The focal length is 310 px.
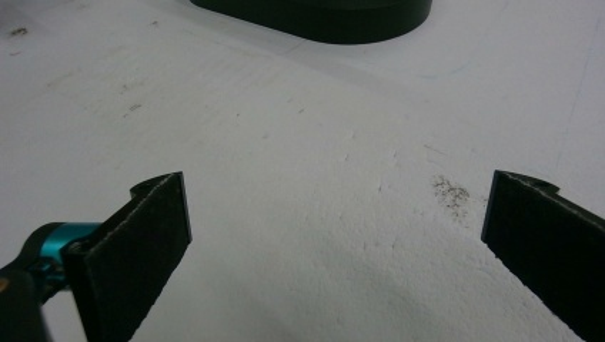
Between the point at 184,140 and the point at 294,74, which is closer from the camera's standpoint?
the point at 184,140

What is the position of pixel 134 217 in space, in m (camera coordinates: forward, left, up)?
(0.067, 0.037, -0.010)

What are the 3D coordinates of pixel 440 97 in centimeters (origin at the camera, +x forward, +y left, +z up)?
(21.1, -9.4, 5.0)

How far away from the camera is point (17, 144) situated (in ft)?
0.712

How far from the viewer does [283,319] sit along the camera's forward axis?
0.130 m

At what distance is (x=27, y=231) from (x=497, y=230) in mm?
222

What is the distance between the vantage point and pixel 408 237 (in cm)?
14.8

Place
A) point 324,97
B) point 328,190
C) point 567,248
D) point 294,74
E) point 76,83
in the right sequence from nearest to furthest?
point 567,248
point 328,190
point 324,97
point 294,74
point 76,83

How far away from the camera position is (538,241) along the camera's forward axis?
0.249ft

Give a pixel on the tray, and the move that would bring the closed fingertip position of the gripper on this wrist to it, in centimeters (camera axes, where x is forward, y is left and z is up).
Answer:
(321, 17), offset (14.2, -0.7, 13.2)

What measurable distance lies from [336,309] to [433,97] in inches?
6.11

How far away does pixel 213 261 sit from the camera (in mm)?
149

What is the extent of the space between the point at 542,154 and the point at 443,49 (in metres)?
0.119

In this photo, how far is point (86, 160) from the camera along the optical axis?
20.1 cm

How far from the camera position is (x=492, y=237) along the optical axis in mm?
91

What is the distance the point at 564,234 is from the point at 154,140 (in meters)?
0.212

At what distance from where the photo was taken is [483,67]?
0.229 m

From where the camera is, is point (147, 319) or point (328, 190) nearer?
point (147, 319)
